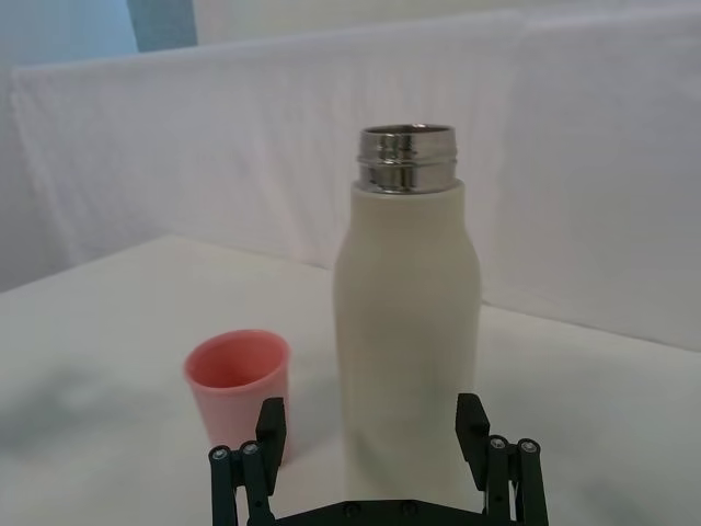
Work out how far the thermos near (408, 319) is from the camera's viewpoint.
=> 18.3 cm
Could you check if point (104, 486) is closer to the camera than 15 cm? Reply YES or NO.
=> NO
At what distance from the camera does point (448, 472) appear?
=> 22.7 cm
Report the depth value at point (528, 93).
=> 38.9 cm
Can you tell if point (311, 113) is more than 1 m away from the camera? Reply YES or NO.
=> NO
